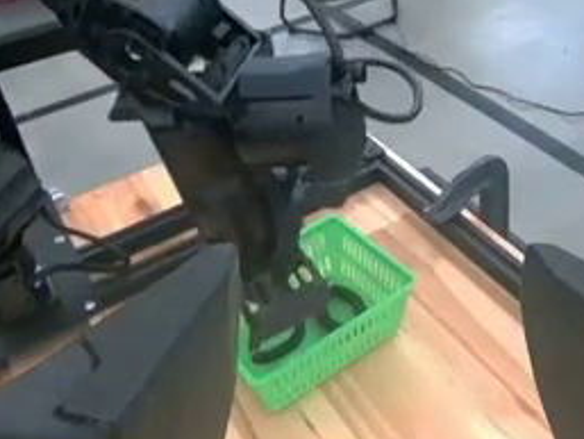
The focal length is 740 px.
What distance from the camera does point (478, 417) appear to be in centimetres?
53.9

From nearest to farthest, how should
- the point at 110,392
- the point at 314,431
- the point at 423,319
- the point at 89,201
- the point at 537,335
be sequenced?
the point at 110,392
the point at 537,335
the point at 314,431
the point at 423,319
the point at 89,201

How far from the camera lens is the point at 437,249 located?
680mm

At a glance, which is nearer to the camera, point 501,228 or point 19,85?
point 501,228

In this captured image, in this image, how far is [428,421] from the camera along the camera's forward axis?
21.41 inches

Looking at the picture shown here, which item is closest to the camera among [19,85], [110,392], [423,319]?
[110,392]

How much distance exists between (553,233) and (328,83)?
161.7cm

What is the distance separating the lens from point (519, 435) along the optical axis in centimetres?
52.3

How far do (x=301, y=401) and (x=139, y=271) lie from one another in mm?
211

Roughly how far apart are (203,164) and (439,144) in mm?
1873

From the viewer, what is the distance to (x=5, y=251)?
602 millimetres

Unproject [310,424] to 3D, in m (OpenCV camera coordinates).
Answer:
(0.014, 0.149, 0.558)

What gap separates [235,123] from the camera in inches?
16.55

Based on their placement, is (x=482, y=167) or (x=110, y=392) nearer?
(x=110, y=392)

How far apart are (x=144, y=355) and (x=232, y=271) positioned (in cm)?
2.9

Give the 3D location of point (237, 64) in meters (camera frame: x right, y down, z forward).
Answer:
(-0.031, -0.090, 0.423)

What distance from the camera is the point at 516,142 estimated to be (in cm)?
219.8

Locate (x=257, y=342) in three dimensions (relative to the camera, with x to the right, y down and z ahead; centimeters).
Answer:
(-2.3, 8.5, 52.9)

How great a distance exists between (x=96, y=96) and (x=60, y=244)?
2187 millimetres

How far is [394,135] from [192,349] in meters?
2.29

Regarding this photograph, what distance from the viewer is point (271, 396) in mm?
555

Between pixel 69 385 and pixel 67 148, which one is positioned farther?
pixel 67 148

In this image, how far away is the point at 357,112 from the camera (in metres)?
0.43
